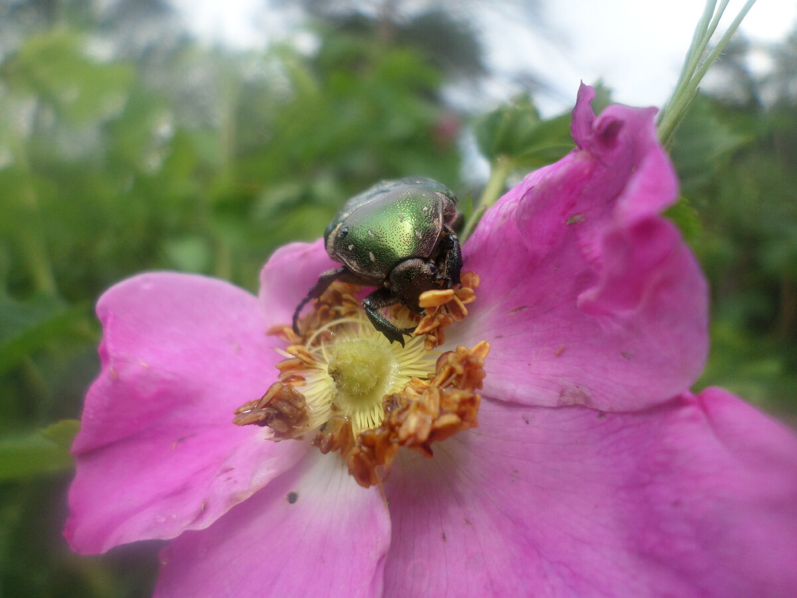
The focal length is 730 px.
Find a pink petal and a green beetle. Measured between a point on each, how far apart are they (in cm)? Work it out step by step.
Pink petal: pixel (590, 276), depth ≈ 5.5 cm
Green beetle: pixel (394, 247), depth ≈ 6.1 cm
Gap in the image plane ≈ 1.5 cm
Depth gap = 6.1 − 5.5 = 0.6 cm
Total distance = √(gap in the image plane² + depth gap²) = √(1.5² + 0.6²) = 1.6 cm
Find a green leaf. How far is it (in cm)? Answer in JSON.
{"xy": [523, 135], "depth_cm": 7.7}
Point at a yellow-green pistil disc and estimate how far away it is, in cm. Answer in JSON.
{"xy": [359, 371], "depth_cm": 6.7}
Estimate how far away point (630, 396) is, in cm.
5.3
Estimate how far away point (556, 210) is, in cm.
5.6
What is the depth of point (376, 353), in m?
0.07
